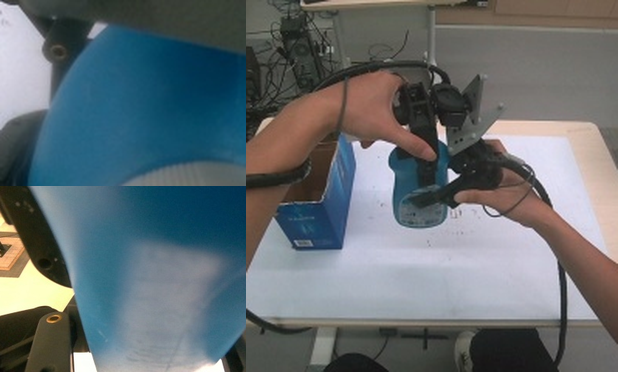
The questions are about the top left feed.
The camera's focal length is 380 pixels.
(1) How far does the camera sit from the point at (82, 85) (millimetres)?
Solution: About 75 mm.
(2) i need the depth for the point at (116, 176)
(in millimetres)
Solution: Its depth is about 66 mm.
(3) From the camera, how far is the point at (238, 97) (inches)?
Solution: I'd say 2.7 in.
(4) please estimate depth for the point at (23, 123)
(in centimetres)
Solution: Maybe 9.9 cm.
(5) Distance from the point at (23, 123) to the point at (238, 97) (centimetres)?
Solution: 5.6 cm or so.
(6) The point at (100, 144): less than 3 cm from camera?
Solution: no
